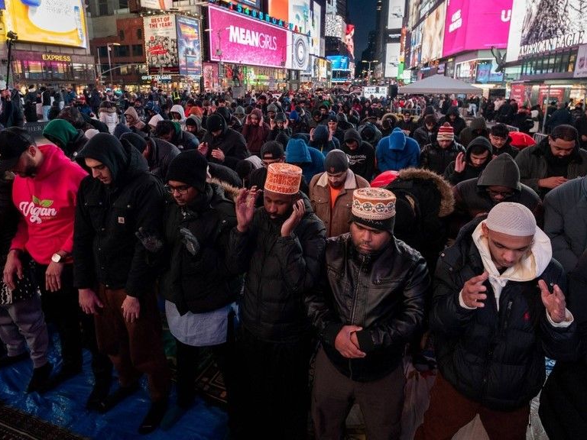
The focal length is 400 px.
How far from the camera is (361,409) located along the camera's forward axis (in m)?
2.81

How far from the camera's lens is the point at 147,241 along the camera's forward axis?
3.10 metres

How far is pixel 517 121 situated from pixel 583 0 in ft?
43.1

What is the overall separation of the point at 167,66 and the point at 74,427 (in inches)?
2237

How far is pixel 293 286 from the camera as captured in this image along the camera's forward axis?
2.75m

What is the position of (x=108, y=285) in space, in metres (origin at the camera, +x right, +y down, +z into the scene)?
(-1.59, 0.56, 3.38)

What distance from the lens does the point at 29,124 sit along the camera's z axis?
14.6 meters

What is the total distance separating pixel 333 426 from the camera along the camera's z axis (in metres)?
2.86

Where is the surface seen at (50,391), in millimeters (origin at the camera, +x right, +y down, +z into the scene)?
(-2448, 1725, 3949)

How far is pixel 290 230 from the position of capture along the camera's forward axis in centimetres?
274

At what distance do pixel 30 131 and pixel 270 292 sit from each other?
15.1 m

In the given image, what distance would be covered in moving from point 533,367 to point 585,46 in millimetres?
28031

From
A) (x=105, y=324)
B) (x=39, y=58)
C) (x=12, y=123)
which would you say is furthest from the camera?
(x=39, y=58)

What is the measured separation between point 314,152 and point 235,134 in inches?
68.5

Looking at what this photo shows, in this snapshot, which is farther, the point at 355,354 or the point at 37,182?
the point at 37,182

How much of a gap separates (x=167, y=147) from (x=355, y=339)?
4.54 meters

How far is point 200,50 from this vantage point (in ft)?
190

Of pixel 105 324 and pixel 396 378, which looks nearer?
pixel 396 378

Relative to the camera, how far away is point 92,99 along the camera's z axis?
22.2m

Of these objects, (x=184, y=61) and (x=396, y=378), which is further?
(x=184, y=61)

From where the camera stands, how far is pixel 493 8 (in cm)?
4755

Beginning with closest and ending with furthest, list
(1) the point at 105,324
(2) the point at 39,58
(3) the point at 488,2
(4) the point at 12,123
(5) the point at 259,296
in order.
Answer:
(5) the point at 259,296 → (1) the point at 105,324 → (4) the point at 12,123 → (2) the point at 39,58 → (3) the point at 488,2

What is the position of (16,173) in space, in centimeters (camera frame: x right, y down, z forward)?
(-242, -40, 341)
